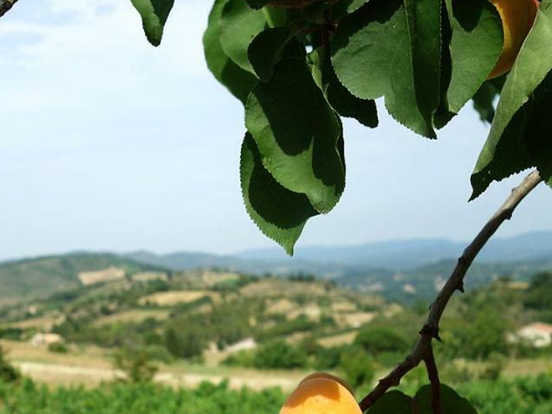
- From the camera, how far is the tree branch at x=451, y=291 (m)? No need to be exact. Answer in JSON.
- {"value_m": 0.69}
